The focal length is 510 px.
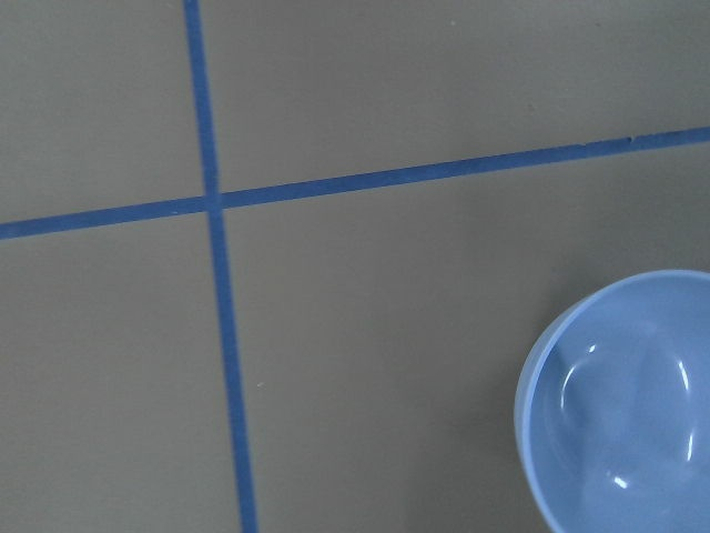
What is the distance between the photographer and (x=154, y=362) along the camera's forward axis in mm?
278

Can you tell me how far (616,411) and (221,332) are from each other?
8.80 inches

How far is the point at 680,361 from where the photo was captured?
0.287 m

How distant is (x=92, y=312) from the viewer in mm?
279

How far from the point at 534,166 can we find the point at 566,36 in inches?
3.14

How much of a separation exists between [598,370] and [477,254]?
0.094 metres

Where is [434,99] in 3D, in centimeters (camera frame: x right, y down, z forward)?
(4.5, -9.6, 29.2)

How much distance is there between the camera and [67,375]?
0.907ft

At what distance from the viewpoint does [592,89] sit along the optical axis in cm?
29.6

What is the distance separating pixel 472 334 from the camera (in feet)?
0.929

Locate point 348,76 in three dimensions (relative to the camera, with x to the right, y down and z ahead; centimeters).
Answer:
(-0.3, -10.9, 29.2)

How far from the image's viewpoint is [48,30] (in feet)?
0.961

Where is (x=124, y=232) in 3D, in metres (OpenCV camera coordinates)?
(-0.127, -0.020, 0.284)

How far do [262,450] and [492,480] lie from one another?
0.412 ft

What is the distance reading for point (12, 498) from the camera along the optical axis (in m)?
0.273

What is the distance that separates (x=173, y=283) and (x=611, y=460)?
0.261m

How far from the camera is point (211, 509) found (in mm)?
274

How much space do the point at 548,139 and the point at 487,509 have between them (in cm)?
20.8
